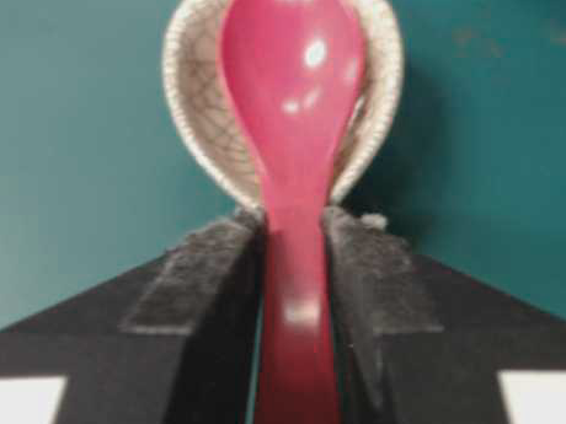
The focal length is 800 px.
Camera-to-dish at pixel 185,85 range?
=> approximately 8.3 inches
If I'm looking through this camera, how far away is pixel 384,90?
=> approximately 7.9 inches
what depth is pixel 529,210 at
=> approximately 8.2 inches
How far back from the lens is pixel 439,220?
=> approximately 8.2 inches
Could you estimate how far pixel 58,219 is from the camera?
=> approximately 8.6 inches
